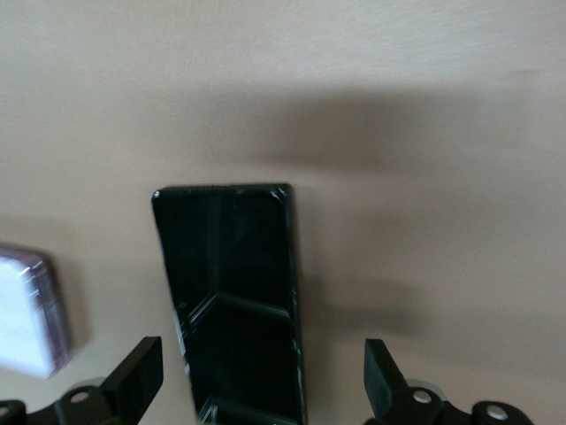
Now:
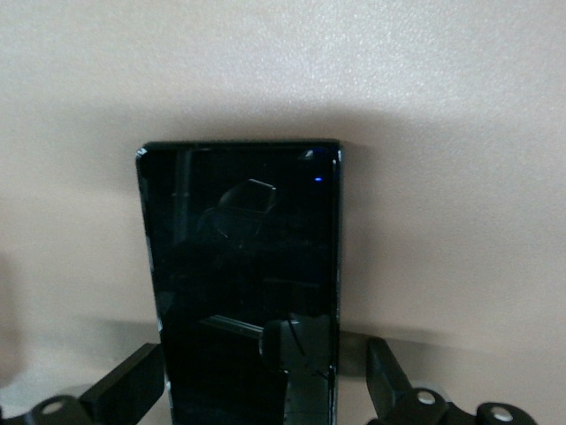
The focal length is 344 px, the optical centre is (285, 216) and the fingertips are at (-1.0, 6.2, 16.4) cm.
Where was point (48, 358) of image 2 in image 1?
[107, 324]
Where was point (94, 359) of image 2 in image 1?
[144, 325]
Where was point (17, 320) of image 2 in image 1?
[79, 287]
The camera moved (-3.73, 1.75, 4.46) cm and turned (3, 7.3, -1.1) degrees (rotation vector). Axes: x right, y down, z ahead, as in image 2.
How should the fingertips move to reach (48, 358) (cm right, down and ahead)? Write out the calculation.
In image 1: (107, 324)
Lens distortion: small
With the camera's turn undone = (107, 324) rotated by (-3, -7.3, 1.1) degrees = (40, 350)
Shift in x = 40 - 48 = -8 px, too small to triangulate
Depth ≈ 15.9 cm
Right of the camera ≈ -11.1 cm
Down from the camera ≈ 6.6 cm
Offset = (right, down, depth) - fingertips = (-11.1, 6.6, 15.9) - (-1.0, 6.2, 16.4) = (-10.1, 0.4, -0.5) cm
Is that point where the fingertips would close? no
